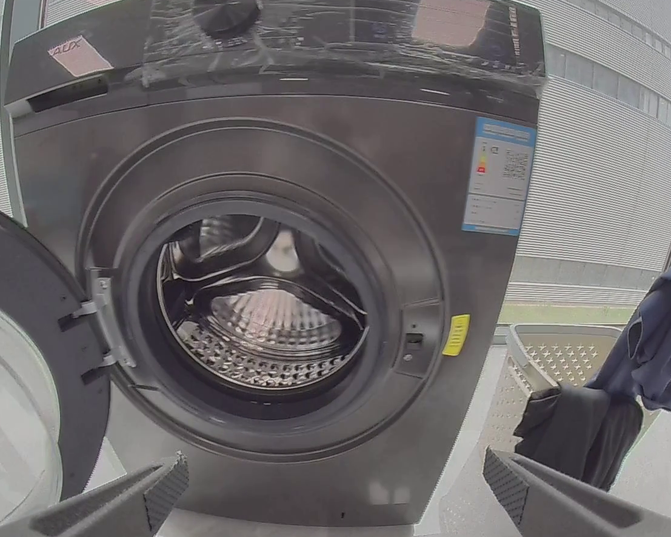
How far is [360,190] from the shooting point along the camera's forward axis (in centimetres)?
29.8

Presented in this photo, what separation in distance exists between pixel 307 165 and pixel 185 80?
0.141 metres

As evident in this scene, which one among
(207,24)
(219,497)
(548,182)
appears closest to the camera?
(207,24)

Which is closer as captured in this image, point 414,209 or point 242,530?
point 414,209

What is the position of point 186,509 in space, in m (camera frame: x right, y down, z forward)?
(-0.309, 0.493, 0.501)

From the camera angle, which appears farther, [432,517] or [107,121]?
[432,517]

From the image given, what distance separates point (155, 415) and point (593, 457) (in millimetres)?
751

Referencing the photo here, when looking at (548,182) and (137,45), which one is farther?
(548,182)

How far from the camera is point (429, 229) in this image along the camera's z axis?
1.002 ft

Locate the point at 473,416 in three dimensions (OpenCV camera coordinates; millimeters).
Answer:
(413, 433, 831)

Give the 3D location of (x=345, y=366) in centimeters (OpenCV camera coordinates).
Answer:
(1.4, 14.2, 44.0)

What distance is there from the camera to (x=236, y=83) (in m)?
0.256

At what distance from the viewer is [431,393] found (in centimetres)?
37.7

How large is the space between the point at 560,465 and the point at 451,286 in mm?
411

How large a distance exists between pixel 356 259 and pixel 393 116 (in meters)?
0.142

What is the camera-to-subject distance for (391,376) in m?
0.377

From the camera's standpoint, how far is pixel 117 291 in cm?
33.8

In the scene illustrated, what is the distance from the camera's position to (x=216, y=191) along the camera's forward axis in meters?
0.301

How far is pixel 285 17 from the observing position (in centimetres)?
23.6

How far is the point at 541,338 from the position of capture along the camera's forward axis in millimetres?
655

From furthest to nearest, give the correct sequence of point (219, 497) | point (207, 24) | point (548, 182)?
point (548, 182) > point (219, 497) > point (207, 24)

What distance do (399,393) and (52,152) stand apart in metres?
0.512

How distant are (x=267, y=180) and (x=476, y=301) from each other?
0.255m
